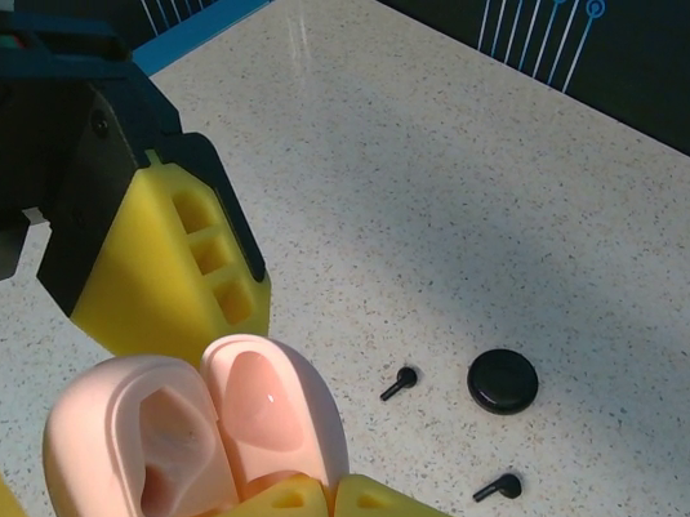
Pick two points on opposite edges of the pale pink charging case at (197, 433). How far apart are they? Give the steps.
Actual span ≈ 4.8 cm
Edges: (53, 500), (320, 377)
Span in the image = √((320 - 53)² + (500 - 377)²) = 294 px
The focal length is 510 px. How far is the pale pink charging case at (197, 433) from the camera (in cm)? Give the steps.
Distance = focal length × actual span / span in the image = 510 × 4.8 / 294 = 8.3 cm
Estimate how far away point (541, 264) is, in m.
0.423
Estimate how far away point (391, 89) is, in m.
0.547
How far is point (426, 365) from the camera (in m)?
0.390
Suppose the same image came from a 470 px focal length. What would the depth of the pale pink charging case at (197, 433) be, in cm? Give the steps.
Distance = focal length × actual span / span in the image = 470 × 4.8 / 294 = 7.7 cm
